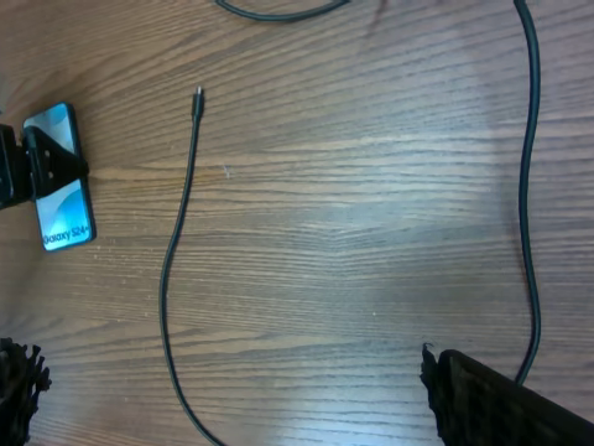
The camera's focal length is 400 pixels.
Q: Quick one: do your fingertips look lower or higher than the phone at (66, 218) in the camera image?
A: lower
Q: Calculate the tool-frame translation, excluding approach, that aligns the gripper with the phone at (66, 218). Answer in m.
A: left 0.193m / down 0.109m
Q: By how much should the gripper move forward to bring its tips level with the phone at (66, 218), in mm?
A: 327mm
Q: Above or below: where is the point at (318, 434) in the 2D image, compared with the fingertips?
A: below
